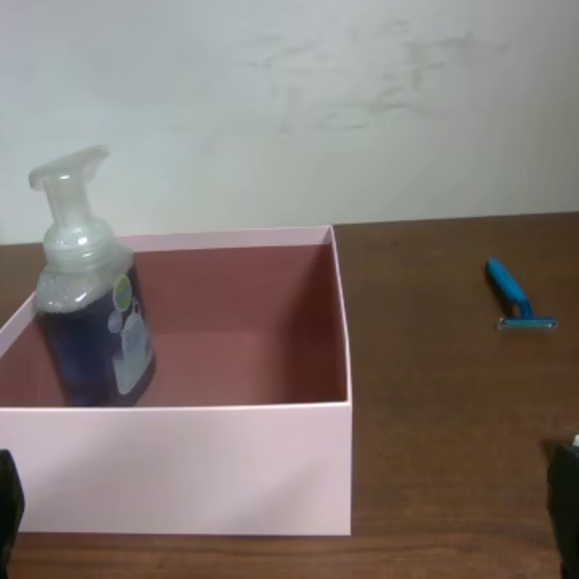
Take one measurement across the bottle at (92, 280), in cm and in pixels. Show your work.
Real span ≈ 6.1 cm
Edge pixels: (35, 293), (134, 271)
Apparent span = √((134 - 35)² + (293 - 271)²) = 101 px
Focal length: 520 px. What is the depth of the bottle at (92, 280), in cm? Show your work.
Depth = focal length × real span / apparent span = 520 × 6.1 / 101 = 31.4 cm
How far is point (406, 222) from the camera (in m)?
0.614
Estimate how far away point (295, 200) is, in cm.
61.4
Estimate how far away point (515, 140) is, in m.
0.573
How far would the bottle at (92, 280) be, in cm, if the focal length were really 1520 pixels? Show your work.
Depth = focal length × real span / apparent span = 1520 × 6.1 / 101 = 91.8 cm
